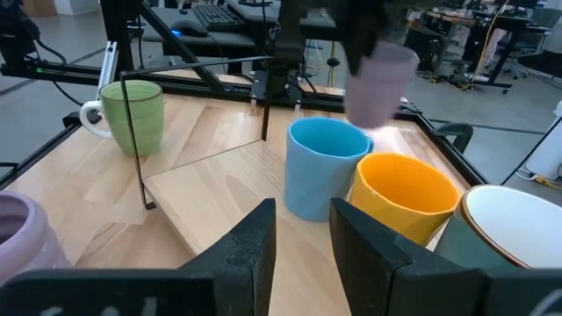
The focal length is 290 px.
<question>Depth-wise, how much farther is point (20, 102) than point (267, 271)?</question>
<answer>2213 mm.</answer>
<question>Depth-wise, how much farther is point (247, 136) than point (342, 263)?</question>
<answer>485 mm.</answer>
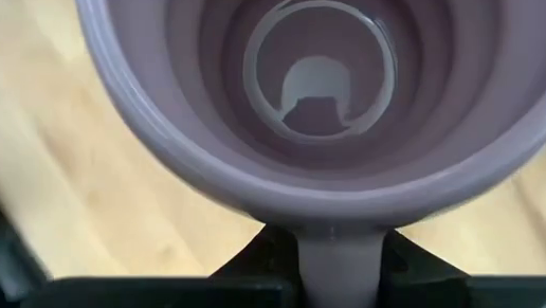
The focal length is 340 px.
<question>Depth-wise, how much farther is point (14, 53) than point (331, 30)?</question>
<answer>118 mm.</answer>
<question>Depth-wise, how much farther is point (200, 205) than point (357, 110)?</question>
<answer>117 mm.</answer>
